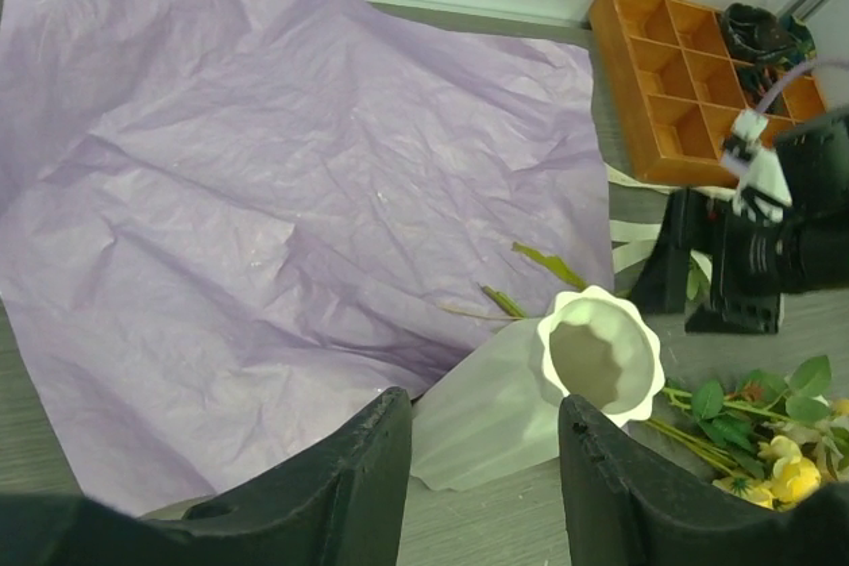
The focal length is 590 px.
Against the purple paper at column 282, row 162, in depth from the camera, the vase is closer.
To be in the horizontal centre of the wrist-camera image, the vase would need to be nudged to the left.
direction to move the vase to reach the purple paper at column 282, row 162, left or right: left
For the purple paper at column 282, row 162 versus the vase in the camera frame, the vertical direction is up.
